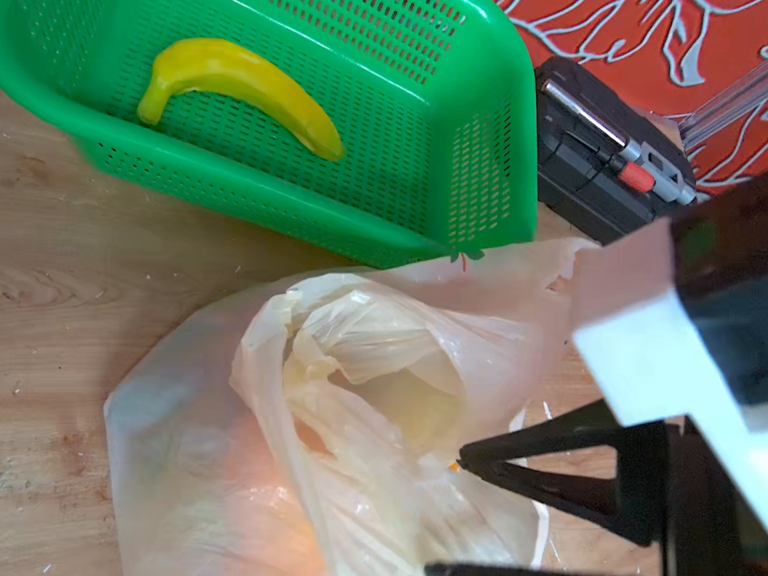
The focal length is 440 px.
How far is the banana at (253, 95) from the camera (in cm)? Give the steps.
True span ≈ 12.9 cm
Endpoints: (152, 75), (322, 109)
Apparent span = √((322 − 152)² + (109 − 75)²) = 173 px
Depth = focal length × true span / apparent span = 440 × 12.9 / 173 = 32.8 cm
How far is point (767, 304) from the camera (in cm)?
6.9
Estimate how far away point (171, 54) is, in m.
0.33
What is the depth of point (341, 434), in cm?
17.7
